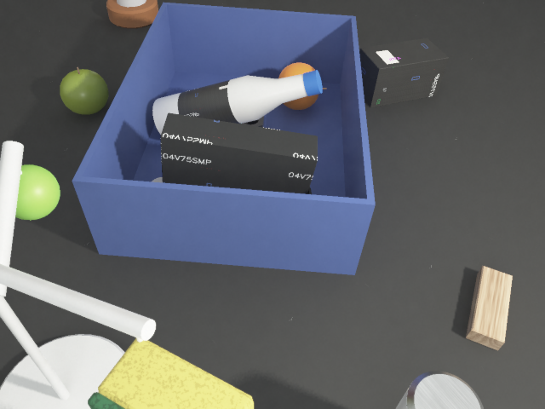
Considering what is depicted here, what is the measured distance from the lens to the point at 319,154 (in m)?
0.694

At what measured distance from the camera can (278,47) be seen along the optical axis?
30.73 inches

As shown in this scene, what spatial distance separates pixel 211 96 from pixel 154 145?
122 millimetres

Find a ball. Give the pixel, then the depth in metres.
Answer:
(37, 192), 0.355 metres

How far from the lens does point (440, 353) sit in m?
0.495

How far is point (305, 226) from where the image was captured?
49.9cm

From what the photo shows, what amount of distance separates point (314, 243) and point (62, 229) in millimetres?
309

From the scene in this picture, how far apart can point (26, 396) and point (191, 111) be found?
383mm

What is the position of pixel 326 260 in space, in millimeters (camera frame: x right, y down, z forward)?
(61, 63, 540)

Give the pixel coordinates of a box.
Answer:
(236, 155)

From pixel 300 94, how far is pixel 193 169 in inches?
7.05

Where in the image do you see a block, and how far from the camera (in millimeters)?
(490,308), 511 millimeters

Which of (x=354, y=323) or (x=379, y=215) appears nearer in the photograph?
(x=354, y=323)

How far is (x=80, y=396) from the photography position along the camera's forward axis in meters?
0.436

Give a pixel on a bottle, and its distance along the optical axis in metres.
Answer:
[237, 98], 0.622 metres

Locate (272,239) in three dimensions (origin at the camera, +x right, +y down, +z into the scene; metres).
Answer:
(0.000, 0.038, 0.520)

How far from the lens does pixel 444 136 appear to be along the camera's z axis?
2.426ft

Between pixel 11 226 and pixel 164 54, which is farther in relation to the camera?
pixel 164 54

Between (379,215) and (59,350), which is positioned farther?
(379,215)

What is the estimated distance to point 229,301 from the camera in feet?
1.727

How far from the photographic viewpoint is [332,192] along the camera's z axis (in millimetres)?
643
